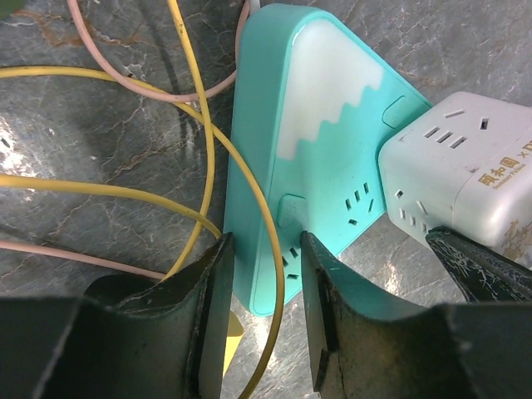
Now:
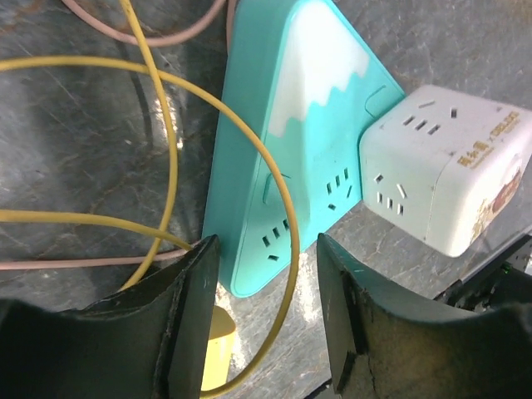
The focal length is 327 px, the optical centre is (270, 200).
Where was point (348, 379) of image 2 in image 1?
on the gripper
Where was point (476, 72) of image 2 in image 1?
[502, 66]
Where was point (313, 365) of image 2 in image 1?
hidden
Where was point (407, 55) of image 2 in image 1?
[414, 51]
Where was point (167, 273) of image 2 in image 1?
on the gripper
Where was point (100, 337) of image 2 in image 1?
on the gripper
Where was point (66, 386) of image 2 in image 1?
on the gripper
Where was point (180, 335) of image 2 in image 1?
on the gripper
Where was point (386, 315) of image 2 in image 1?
on the gripper
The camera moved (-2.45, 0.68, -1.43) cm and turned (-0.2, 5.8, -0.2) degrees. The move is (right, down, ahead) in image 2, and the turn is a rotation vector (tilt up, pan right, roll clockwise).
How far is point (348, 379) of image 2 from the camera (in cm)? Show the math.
In image 1: it moves with the camera, so can't triangulate
Depth ≈ 8.5 cm
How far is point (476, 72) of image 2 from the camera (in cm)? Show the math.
In image 1: (502, 66)
Lens distortion: small
Without the rotation = (502, 66) rotated by (0.2, -5.8, 0.2) degrees = (456, 74)
Parallax in x = 456 - 476 = -20 px
Pixels from centre = 456 - 270 = 186 px
Depth = (focal length × move right - pixels from centre × move ahead) / parallax = (327 × (-2.45) - 186 × (-1.43)) / (-20) = (-801.15 - (-265.98)) / (-20) = -535.17 / (-20) = 26.8 cm
